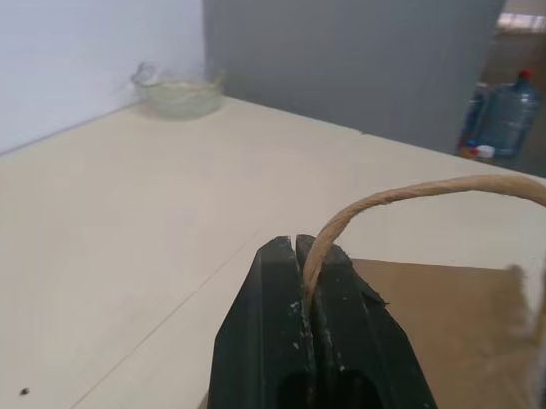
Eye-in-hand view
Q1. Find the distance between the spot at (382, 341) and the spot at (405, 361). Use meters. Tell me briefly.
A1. The Euclidean distance from the spot at (382, 341) to the spot at (405, 361) measures 0.004 meters.

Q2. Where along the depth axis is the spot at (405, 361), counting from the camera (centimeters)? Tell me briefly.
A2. In camera coordinates, the spot at (405, 361) has a depth of 6.1 centimeters.

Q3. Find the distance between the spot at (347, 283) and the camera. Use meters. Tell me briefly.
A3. From the viewpoint of this photo, the spot at (347, 283) is 0.071 meters away.

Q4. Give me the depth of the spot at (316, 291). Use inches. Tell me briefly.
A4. The z-distance from the camera to the spot at (316, 291) is 2.8 inches.

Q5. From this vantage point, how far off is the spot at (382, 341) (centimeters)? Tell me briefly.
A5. Measured from the camera, the spot at (382, 341) is 6.2 centimeters away.

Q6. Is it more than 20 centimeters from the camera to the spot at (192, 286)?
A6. Yep.

